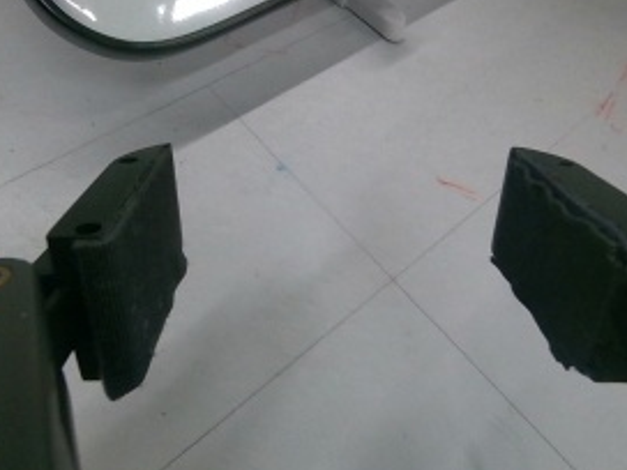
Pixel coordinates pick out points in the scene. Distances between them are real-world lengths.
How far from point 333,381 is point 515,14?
180mm

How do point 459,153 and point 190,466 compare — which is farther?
point 459,153

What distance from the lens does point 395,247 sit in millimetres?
153

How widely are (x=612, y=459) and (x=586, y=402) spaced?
0.048ft

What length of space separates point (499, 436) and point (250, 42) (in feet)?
0.513

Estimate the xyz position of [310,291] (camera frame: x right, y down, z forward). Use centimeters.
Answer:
(-0.1, 1.6, 14.3)

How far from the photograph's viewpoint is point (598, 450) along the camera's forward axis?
131 millimetres

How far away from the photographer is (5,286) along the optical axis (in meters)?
0.072

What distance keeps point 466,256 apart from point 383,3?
102mm

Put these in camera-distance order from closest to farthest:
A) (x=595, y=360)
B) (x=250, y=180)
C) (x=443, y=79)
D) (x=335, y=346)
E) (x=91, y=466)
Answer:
(x=595, y=360) < (x=91, y=466) < (x=335, y=346) < (x=250, y=180) < (x=443, y=79)

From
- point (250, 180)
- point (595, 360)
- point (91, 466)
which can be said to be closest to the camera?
point (595, 360)

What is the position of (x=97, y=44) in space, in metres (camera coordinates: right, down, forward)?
(-0.056, -0.050, 0.129)

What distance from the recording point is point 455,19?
0.689ft

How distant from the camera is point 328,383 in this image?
0.131 meters

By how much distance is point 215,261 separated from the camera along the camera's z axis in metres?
0.144

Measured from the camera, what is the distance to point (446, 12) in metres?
0.212

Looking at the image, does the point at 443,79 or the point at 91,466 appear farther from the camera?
the point at 443,79

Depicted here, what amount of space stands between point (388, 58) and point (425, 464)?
0.470ft

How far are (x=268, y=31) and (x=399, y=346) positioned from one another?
130 mm

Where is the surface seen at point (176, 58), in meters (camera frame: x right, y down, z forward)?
(-0.050, -0.065, 0.181)

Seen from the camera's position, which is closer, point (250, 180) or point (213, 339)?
point (213, 339)

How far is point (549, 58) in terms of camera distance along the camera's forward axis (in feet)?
0.673

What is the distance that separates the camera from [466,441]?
0.419 ft
